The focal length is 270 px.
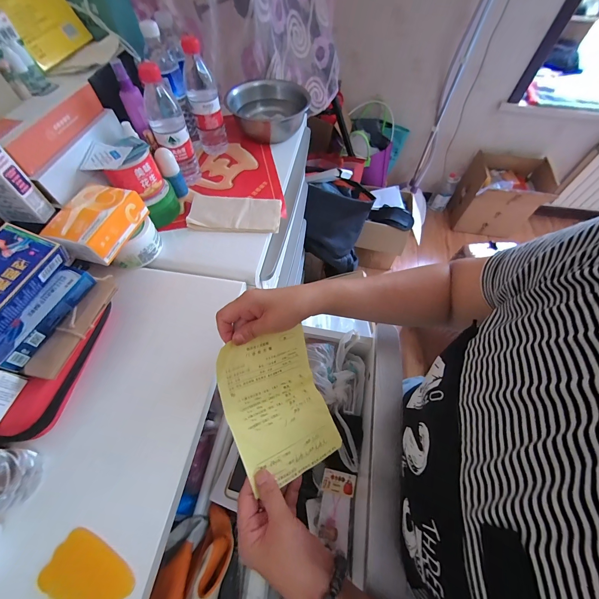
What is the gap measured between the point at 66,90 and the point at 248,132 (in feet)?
1.15

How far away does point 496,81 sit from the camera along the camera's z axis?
1296 mm

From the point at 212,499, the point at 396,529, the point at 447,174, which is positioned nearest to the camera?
the point at 396,529

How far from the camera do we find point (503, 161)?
1.60 m

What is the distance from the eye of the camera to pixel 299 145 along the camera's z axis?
80.8 cm

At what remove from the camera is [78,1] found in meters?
0.46

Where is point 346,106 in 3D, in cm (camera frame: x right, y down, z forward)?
(26.4, -107.2, 150.1)

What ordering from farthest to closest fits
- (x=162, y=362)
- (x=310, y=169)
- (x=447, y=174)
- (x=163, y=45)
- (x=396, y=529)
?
(x=447, y=174) > (x=310, y=169) > (x=163, y=45) > (x=162, y=362) > (x=396, y=529)

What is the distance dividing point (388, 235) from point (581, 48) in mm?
1439

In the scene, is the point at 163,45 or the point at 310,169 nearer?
the point at 163,45

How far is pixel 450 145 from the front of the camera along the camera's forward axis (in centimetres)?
152.2

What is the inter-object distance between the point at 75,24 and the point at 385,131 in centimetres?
147.7

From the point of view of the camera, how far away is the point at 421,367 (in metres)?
1.35

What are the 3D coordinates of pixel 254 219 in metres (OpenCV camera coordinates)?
(-0.090, -0.159, 0.539)

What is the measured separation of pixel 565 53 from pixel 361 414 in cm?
218.4

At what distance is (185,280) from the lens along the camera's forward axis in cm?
47.4

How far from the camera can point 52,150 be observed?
1.296 feet

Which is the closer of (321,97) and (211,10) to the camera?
(211,10)

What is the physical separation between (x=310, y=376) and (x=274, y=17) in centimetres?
85.7

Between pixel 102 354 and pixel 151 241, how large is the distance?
0.20m

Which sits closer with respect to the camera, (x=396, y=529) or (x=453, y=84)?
(x=396, y=529)

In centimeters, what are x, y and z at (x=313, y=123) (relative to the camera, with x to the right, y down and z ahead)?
(7.1, -86.8, 133.1)

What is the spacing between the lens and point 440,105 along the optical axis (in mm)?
1368
